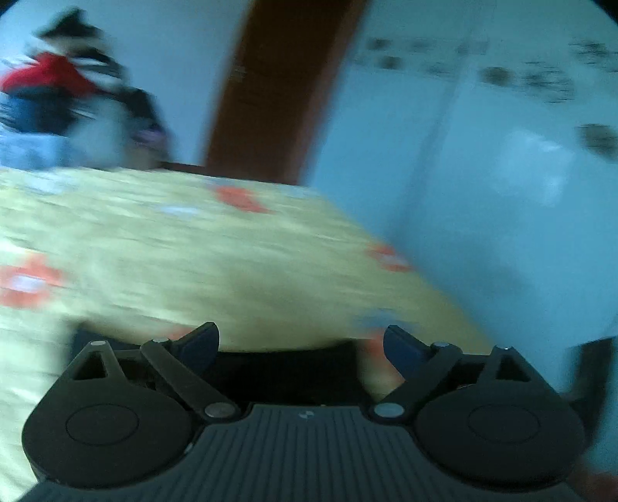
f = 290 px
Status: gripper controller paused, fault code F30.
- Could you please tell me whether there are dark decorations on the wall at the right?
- Yes, there are.
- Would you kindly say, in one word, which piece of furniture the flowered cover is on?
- Bed
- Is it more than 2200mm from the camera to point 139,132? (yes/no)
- no
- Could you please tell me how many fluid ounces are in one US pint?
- There are 16 US fluid ounces in one US pint.
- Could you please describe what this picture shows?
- A black gripper is held over a bed with a pale yellow flowered cover, in a room with light blue walls and a brown door, and the background is blurry.
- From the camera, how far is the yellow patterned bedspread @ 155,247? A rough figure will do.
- 331mm
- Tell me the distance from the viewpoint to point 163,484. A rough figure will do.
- 34mm
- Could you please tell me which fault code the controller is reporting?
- The controller is reporting fault code F30.
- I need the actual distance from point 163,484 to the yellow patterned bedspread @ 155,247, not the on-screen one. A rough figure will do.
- 345mm
